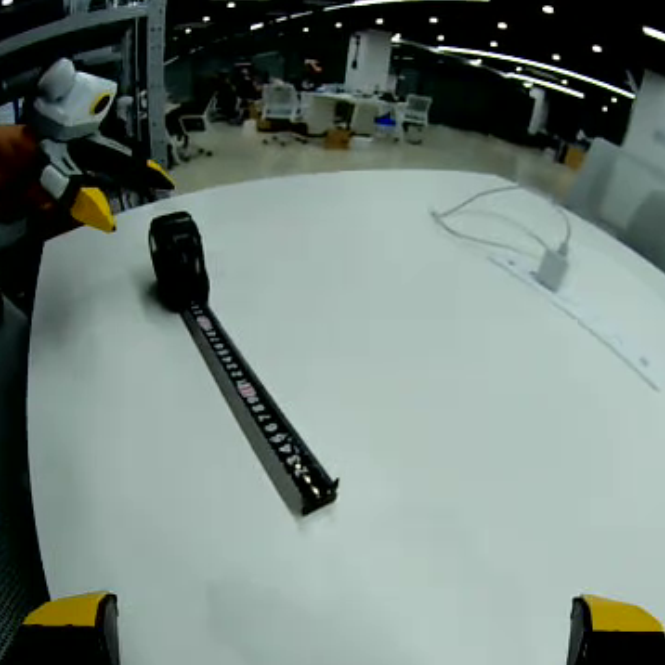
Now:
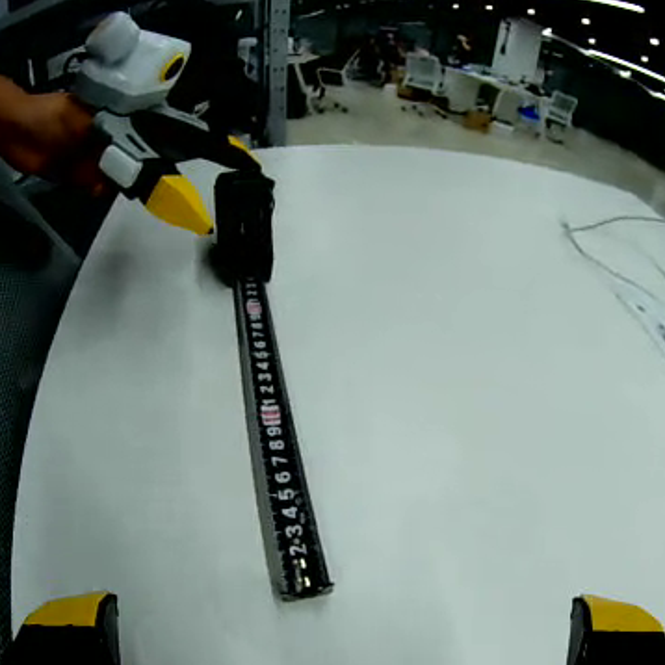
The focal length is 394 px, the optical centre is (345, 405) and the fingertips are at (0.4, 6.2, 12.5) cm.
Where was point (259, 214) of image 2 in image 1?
[191, 247]
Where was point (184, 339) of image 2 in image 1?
[150, 357]
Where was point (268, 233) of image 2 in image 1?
[200, 262]
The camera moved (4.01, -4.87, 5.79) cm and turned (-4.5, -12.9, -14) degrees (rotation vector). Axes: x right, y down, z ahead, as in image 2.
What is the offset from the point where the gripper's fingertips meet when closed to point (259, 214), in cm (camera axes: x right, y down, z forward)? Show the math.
Match in image 1: (191, 247)
Lens distortion: too large to triangulate
Estimated depth ≈ 27.5 cm
Right of the camera ≈ -6.7 cm
Down from the camera ≈ -14.9 cm
From the fingertips = (right, down, depth) - fingertips = (-6.7, -14.9, 27.5) - (0.4, 6.2, 12.5) = (-7.1, -21.1, 15.0) cm
Between the fingers? no
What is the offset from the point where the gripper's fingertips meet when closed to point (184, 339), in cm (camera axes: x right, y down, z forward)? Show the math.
Match in image 1: (150, 357)
Lens distortion: too large to triangulate
Estimated depth ≈ 26.0 cm
Right of the camera ≈ -11.4 cm
Down from the camera ≈ -4.7 cm
From the fingertips = (right, down, depth) - fingertips = (-11.4, -4.7, 26.0) - (0.4, 6.2, 12.5) = (-11.8, -10.9, 13.5) cm
Between the fingers? no
